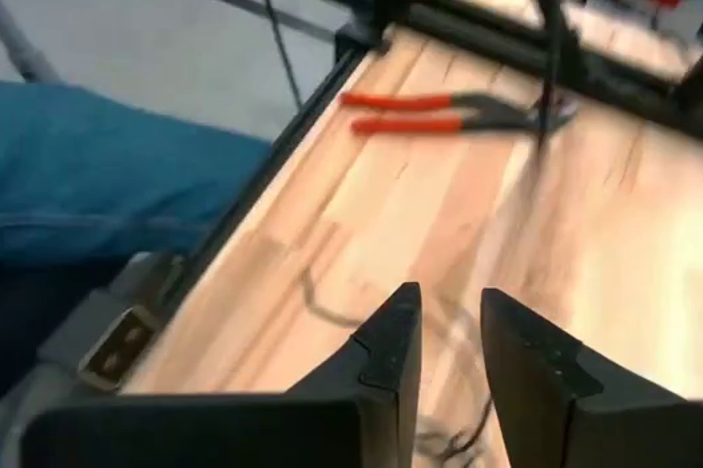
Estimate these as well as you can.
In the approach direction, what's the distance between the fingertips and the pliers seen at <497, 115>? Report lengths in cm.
35.3 centimetres forward.
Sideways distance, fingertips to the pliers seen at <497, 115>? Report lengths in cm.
7.5 centimetres right or so.
